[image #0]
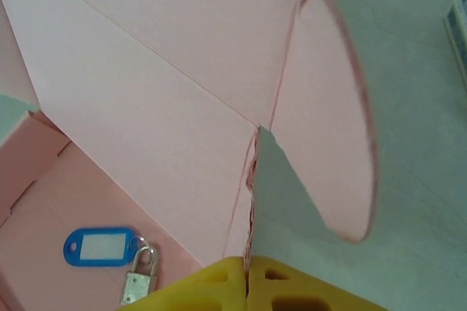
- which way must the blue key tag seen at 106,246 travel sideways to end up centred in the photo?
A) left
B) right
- B)
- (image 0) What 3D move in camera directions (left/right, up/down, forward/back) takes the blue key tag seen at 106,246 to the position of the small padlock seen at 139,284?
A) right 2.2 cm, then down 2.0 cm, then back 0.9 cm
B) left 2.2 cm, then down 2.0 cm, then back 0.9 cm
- A)
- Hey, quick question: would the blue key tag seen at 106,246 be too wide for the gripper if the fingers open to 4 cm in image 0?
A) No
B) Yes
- A)
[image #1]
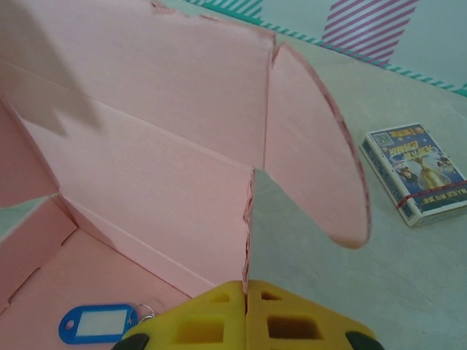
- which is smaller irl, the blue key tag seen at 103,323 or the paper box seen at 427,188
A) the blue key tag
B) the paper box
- A)
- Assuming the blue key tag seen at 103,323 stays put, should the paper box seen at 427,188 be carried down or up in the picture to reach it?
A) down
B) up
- A)
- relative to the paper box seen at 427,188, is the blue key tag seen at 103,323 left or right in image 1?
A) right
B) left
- B)
